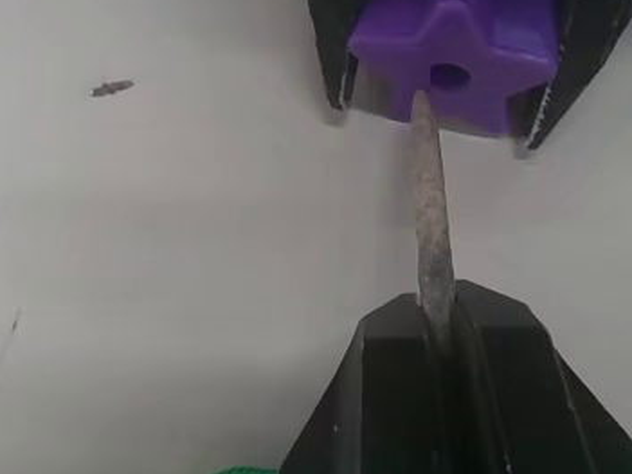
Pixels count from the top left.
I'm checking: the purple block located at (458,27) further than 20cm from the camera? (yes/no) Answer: No.
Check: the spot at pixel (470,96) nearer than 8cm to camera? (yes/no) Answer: No.
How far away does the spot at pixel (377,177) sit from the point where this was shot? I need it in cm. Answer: Roughly 12.0cm.
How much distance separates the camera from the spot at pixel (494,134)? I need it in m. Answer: Roughly 0.123m.
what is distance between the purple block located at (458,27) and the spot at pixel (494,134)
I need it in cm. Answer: Roughly 2.6cm.
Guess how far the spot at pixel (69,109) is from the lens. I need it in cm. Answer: Roughly 12.8cm.
